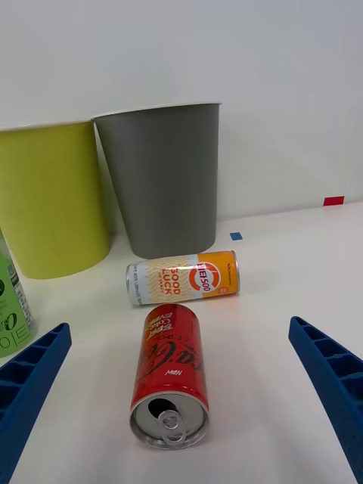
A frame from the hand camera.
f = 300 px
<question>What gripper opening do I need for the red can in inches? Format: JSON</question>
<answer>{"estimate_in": 1.9}</answer>
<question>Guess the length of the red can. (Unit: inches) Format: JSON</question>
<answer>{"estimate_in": 4.3}</answer>
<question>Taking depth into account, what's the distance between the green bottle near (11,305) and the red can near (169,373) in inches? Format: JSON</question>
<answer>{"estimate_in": 8.0}</answer>
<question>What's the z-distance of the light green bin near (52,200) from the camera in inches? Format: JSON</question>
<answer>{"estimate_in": 17.0}</answer>
